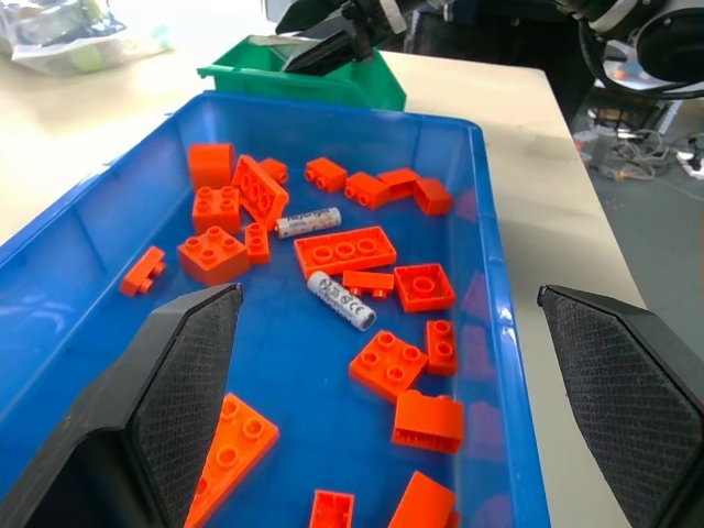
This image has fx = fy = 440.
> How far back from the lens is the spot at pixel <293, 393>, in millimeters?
214 mm
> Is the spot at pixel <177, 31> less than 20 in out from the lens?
No
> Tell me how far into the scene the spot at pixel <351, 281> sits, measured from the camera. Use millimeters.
258 mm
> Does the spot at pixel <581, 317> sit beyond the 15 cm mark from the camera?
No
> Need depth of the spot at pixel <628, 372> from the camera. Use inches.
2.7 in
